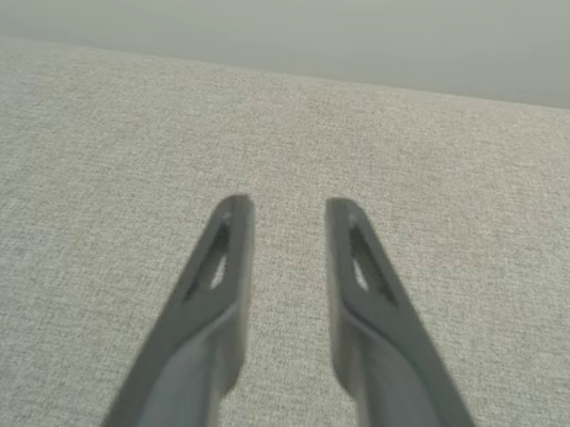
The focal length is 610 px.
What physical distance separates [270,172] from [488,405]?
16.5 cm

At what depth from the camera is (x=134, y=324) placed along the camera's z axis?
10.30 inches

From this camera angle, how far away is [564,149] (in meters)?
0.403

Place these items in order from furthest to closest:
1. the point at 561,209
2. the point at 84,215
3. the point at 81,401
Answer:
the point at 561,209, the point at 84,215, the point at 81,401

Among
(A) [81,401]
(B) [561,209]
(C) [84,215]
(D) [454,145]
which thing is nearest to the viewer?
(A) [81,401]

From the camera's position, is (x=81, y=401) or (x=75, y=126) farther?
(x=75, y=126)

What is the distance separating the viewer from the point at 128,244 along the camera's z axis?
295mm

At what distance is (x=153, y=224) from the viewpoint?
12.02 inches

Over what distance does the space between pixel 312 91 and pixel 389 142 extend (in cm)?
8.0

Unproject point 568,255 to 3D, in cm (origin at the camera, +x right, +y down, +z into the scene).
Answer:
(14.7, 2.1, 31.9)

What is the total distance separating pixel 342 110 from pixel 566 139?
153 mm

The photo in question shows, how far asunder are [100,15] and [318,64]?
26.6 cm

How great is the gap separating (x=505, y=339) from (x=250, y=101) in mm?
225

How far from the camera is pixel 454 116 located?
421 millimetres

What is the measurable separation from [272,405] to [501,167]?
218 mm

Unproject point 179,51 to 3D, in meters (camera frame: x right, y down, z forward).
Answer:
(-0.127, -0.195, 0.706)

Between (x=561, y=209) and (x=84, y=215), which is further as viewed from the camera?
(x=561, y=209)

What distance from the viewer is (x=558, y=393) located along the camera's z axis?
0.851ft

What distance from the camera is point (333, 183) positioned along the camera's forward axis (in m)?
0.345

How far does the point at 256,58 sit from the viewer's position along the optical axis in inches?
27.41

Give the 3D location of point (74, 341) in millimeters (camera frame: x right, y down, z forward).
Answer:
(-87, 53, 253)

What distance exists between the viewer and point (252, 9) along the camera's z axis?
0.656 meters
